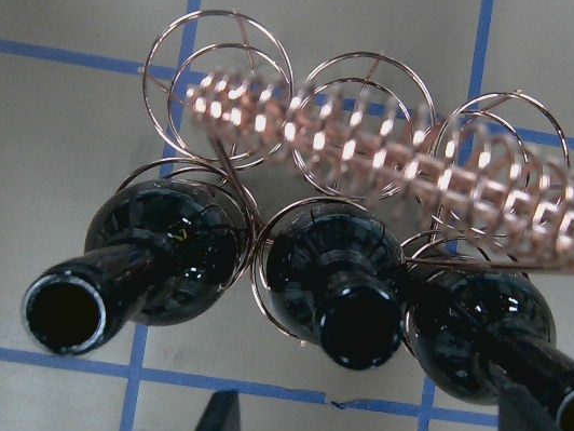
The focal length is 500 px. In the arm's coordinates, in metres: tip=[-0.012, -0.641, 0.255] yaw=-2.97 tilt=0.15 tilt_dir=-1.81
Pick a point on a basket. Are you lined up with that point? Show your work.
Basket: pixel (413, 173)
Where the gripper would land: (327, 307)
Gap right in the picture: about 0.000 m
Gap up in the picture: about 0.065 m
Picture right, in the arm's axes = (cos(yaw), sin(yaw)) = (cos(-2.97), sin(-2.97)) = (-0.985, -0.171)
Picture up, in the arm's axes = (-sin(yaw), cos(yaw)) = (0.171, -0.985)
Move = gap right * picture right + gap up * picture up = 0.000 * (-0.985, -0.171) + 0.065 * (0.171, -0.985) = (0.011, -0.064) m
Target = tip + move = (-0.012, -0.641) + (0.011, -0.064) = (-0.001, -0.705) m
Length of the move = sqrt(0.011^2 + (-0.064)^2) = 0.065 m
Lined up (within 0.02 m)? 0.065 >= 0.02, so no
